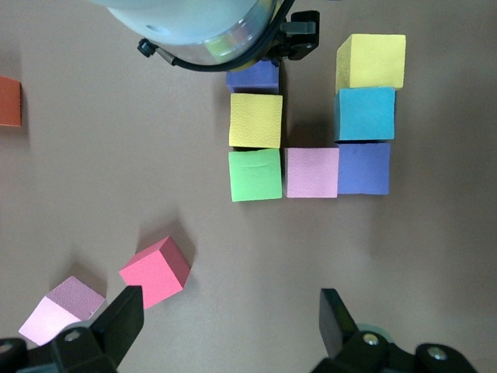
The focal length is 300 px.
Q: Suppose the gripper picks items starting from the bottom of the frame and working up. Which of the light blue block @ <365, 110> or the green block @ <254, 170> does it pick first?
A: The green block.
Q: Cropping steadily from the left border, which object starts losing pixels first: the green block @ <254, 170> or the red block @ <159, 268>?
A: The red block.
Q: If the yellow block @ <370, 60> is towed to the left on screen, is it being pulled toward the green block @ <254, 170>?
A: Yes.
Q: Going sideways from the right border of the picture to the red block @ <159, 268>, would the path cross the yellow block @ <370, 60>'s horizontal position?
A: Yes.
Q: Pushing the light blue block @ <365, 110> rightward: does that bring it nearer the image centre?
A: No.
Q: To hold on to the light blue block @ <365, 110> for as long as possible while panning, which way should the camera go, right or left?
A: Right.
